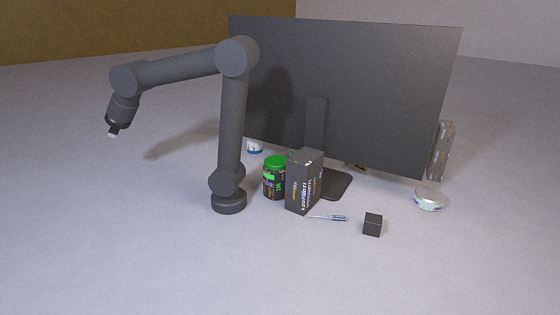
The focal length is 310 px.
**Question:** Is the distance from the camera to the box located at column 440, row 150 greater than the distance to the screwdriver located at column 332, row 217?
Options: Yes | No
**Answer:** Yes

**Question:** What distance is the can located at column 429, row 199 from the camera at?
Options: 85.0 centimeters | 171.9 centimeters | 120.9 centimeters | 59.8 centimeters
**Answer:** 85.0 centimeters

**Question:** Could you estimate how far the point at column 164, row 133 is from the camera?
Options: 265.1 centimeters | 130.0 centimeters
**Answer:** 130.0 centimeters

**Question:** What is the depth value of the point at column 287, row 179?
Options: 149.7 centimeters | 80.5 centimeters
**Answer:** 80.5 centimeters

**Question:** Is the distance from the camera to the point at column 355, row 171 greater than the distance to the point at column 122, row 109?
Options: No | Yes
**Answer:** Yes

